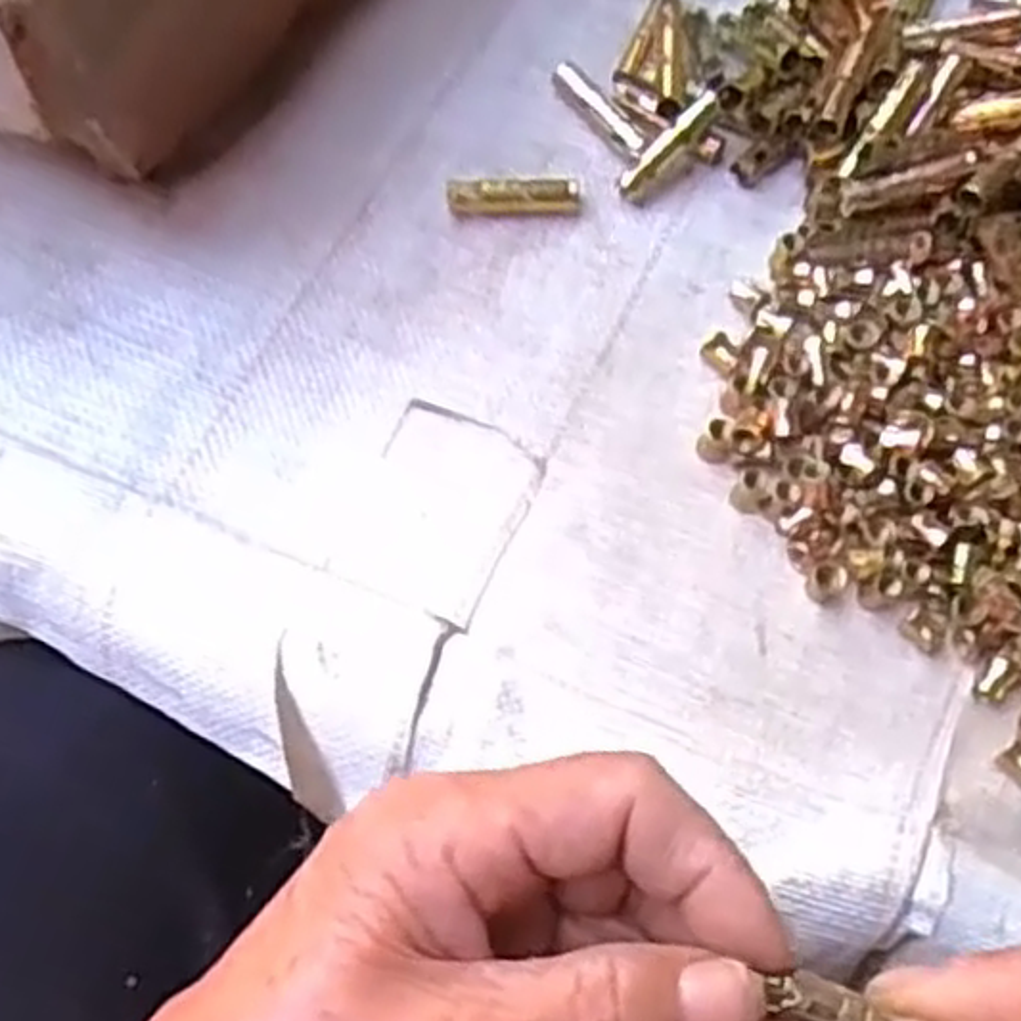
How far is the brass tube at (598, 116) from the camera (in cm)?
39.9
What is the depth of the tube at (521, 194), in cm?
38.5
